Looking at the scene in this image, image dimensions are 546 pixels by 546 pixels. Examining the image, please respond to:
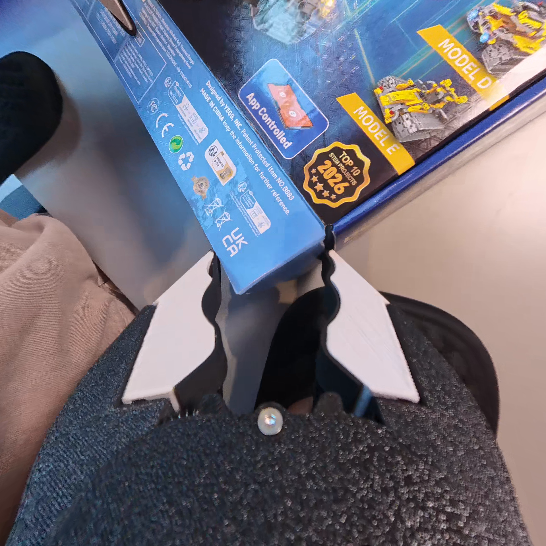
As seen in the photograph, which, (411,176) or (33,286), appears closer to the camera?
(411,176)

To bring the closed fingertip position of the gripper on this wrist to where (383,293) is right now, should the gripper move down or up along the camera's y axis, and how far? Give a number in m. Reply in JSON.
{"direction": "down", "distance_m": 0.027}

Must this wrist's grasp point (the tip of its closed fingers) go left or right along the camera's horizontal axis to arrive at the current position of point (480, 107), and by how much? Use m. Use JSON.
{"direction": "right", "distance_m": 0.085}

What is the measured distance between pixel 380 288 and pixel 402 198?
0.193 feet

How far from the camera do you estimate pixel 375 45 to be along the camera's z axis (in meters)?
0.106

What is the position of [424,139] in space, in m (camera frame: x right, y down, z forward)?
(0.065, -0.058, 0.099)

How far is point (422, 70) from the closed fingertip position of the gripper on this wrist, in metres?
0.112

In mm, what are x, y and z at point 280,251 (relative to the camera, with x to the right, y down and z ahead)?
(4, -11, 112)

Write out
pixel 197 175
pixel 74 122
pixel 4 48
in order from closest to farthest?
pixel 197 175 → pixel 74 122 → pixel 4 48

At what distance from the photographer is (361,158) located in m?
0.106

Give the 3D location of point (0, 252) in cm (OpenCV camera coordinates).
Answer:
(-19.7, -1.5, 16.6)

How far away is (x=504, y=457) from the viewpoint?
4.95 inches

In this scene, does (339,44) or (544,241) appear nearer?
(339,44)

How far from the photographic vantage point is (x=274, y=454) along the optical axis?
0.153ft

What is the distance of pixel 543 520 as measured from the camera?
11.8 centimetres

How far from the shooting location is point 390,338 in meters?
0.077

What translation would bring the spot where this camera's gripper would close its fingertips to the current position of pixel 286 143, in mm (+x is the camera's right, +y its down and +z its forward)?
(7, -52, -36)

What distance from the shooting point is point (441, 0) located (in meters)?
0.100

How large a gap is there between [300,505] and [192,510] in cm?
1.9

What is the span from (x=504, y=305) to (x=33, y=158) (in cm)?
45.1

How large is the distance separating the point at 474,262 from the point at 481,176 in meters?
0.055

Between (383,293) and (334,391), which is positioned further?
(383,293)

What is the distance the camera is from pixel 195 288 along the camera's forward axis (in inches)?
3.90

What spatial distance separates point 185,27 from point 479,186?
0.205 meters

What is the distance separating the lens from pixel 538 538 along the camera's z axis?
0.118 metres

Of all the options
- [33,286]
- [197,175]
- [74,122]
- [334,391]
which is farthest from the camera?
[74,122]

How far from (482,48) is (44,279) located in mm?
278
